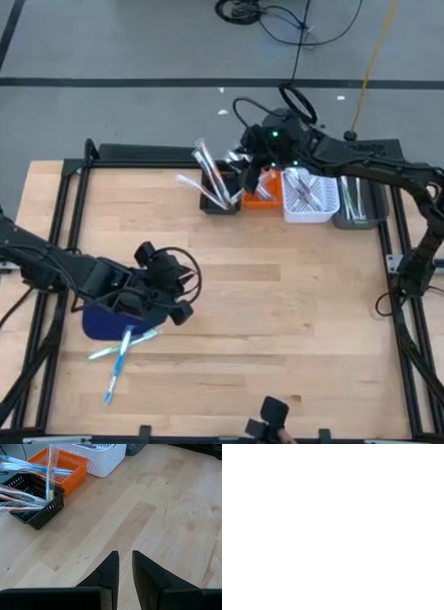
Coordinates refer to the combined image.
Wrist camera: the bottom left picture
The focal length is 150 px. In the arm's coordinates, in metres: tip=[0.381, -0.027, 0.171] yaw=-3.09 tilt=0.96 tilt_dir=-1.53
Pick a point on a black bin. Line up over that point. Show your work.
Black bin: pixel (39, 510)
Spot straight below the gripper: (116, 600)
Offset right in the picture ≈ -0.168 m
Offset up in the picture ≈ 0.182 m
Picture right, in the arm's axes = (cos(yaw), sin(yaw)) = (cos(-3.09), sin(-3.09)) = (-0.999, -0.052)
Picture up, in the arm's axes = (-sin(yaw), cos(yaw)) = (0.052, -0.999)
Move = offset right * picture right + offset up * picture up = -0.168 * (-0.999, -0.052) + 0.182 * (0.052, -0.999) = (0.177, -0.173) m
New position = tip + move = (0.381, -0.027) + (0.177, -0.173) = (0.558, -0.200) m
Length of the move = sqrt(0.177^2 + (-0.173)^2) = 0.248 m
Lined up before moving (within 0.02 m)? 0.248 >= 0.02, so no
